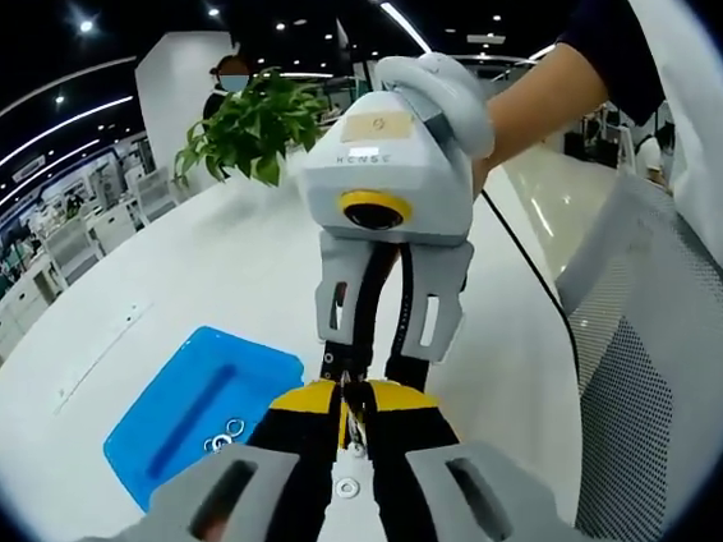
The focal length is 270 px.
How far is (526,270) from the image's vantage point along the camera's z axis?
0.984ft

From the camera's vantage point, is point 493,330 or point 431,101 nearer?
point 431,101

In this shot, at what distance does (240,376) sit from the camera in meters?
0.229

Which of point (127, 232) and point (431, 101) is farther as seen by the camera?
point (127, 232)

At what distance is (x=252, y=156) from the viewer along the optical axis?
0.527 metres

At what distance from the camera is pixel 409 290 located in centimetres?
13.8

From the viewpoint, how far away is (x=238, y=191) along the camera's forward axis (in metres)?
0.872

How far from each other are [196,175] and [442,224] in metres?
3.145

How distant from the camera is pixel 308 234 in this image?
470 mm

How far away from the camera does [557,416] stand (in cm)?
14.8

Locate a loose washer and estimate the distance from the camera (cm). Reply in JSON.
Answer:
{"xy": [346, 487], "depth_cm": 14.2}

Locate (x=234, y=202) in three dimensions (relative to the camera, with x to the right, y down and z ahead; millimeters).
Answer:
(-393, -210, 750)

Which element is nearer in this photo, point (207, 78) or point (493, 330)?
point (493, 330)

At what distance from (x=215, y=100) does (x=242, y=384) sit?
1.598 meters

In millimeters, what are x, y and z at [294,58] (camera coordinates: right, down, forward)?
(-1213, -3970, 3762)

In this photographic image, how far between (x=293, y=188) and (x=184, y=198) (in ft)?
7.824

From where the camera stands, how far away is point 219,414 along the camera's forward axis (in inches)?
7.59

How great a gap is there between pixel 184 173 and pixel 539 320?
0.696m
